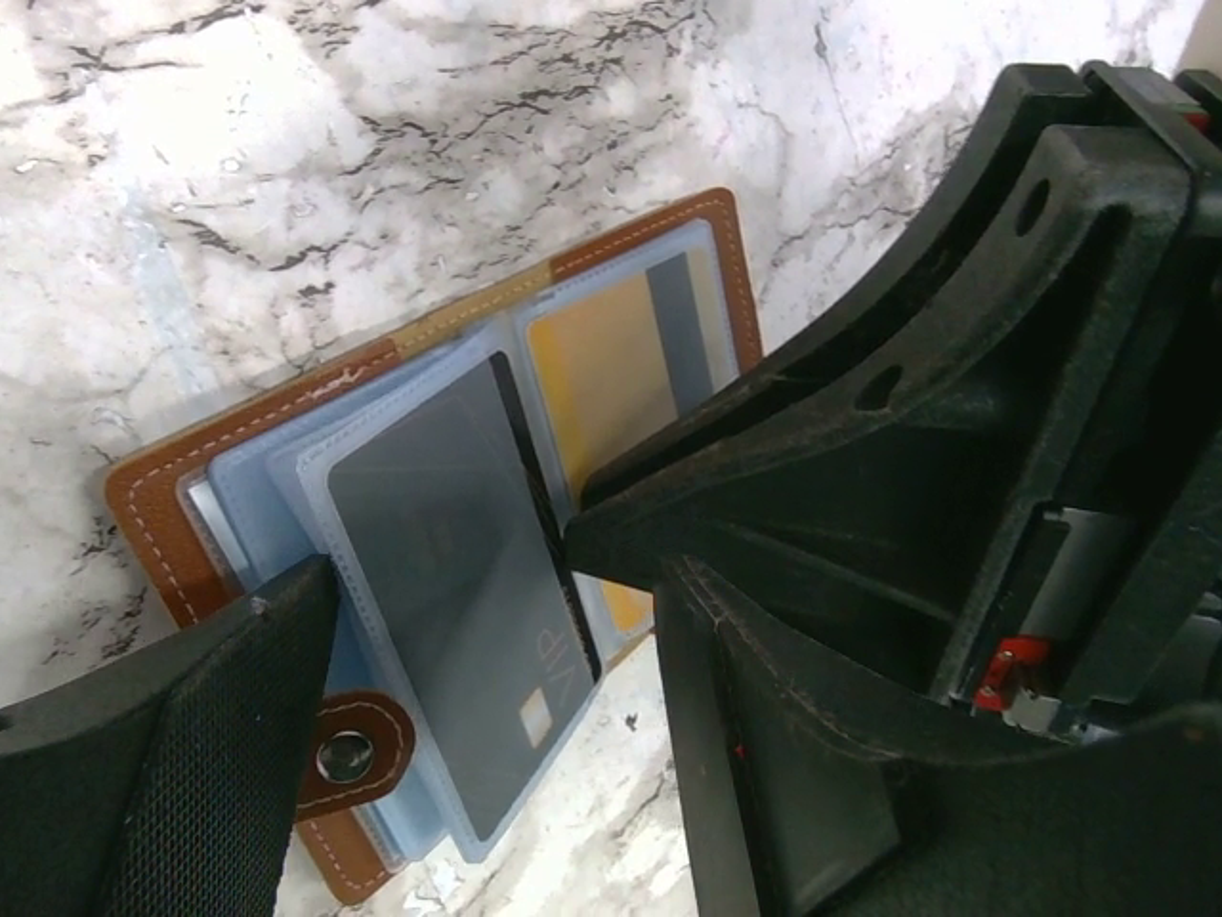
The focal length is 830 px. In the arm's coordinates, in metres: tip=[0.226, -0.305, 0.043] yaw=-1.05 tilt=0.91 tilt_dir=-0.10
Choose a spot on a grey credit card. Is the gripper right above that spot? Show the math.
Grey credit card: at (434, 488)
Spot straight below the gripper: (443, 551)
Error right in the image ≈ -0.001 m
Error up in the image ≈ 0.012 m
Image right, in the arm's axes = (cos(yaw), sin(yaw)) = (cos(-1.05), sin(-1.05)) = (0.498, -0.867)
Image up, in the arm's axes = (-sin(yaw), cos(yaw)) = (0.867, 0.498)
Move = error right × image right + error up × image up = -0.001 × (0.498, -0.867) + 0.012 × (0.867, 0.498) = (0.010, 0.007) m
Goal = tip + move = (0.226, -0.305) + (0.010, 0.007) = (0.236, -0.298) m
Distance to move = √(0.010² + 0.007²) = 0.012 m
Lined up (within 0.02 m)? 0.012 < 0.02, so yes
